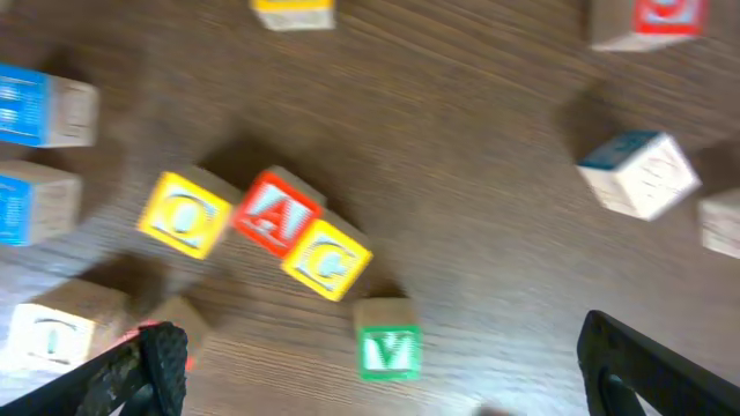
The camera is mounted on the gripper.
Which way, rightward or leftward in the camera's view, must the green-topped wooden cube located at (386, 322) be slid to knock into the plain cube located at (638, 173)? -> Rightward
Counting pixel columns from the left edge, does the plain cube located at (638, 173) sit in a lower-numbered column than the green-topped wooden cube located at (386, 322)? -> No
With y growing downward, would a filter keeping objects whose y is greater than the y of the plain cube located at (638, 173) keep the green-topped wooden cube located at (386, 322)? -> Yes
